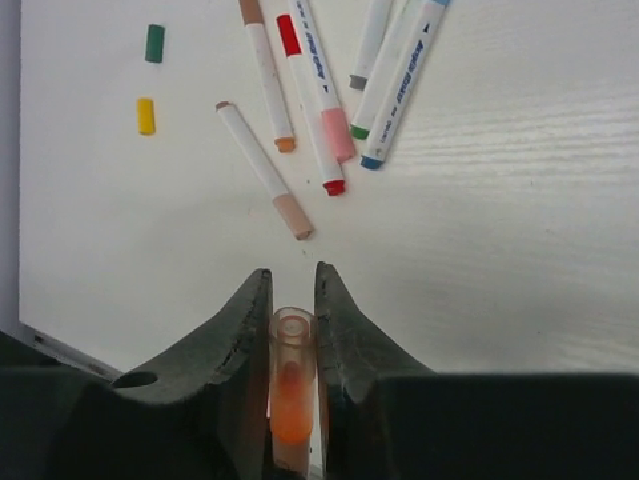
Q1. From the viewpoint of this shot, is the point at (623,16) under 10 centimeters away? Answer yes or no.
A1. No.

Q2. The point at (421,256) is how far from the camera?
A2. ~27.7 centimeters.

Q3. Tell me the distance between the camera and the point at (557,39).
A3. ~22.6 centimeters.

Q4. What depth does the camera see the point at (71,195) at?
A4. ~55.5 centimeters.

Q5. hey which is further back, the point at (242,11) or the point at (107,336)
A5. The point at (107,336).

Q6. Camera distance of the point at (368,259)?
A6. ~30.0 centimeters.

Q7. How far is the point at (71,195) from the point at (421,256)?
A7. ~42.7 centimeters.

